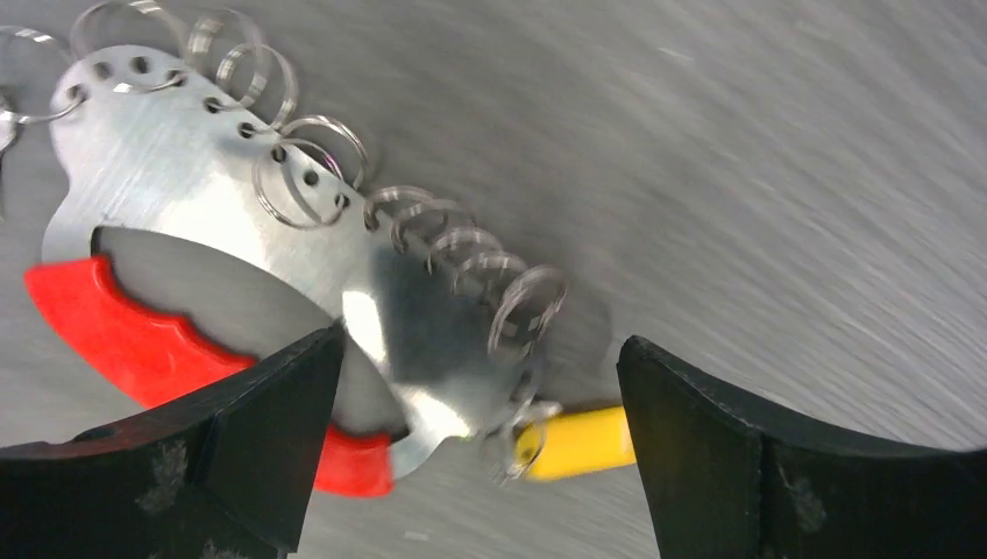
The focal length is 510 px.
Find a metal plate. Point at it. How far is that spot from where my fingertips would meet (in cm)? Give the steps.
Where the fingertips would meet: pixel (477, 347), depth ≈ 14.9 cm
Metal plate: pixel (155, 156), depth ≈ 13.4 cm
Ahead = object depth - fingertip depth = 13.4 - 14.9 = -1.5 cm
Right of the fingertips ≈ -8.6 cm
Down from the fingertips ≈ -5.3 cm
Straight-line distance = √(ahead² + right² + down²) = √((-1.5)² + (-8.6)² + (-5.3)²) = 10.2 cm
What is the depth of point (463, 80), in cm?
13.9
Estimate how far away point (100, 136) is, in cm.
13.1
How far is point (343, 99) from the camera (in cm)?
13.6
